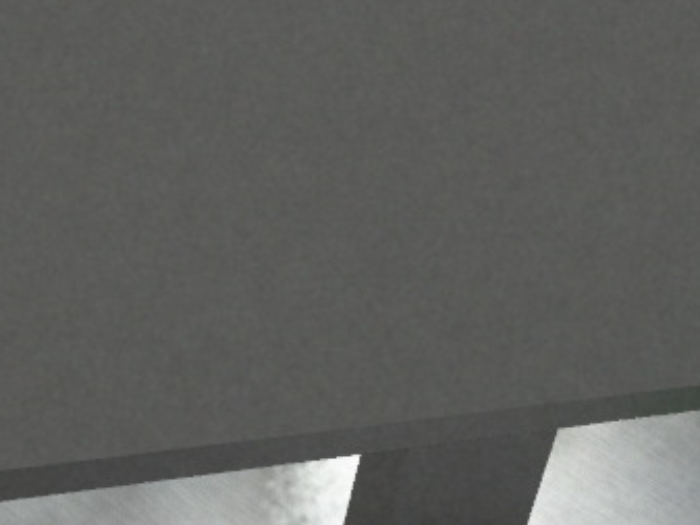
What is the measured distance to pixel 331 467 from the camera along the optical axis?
71.4 cm

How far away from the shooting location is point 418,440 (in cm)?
50.3

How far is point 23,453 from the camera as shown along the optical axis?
0.44 m

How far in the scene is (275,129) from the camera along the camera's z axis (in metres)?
0.42

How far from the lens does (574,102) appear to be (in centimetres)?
45.7

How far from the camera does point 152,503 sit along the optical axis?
0.67 metres
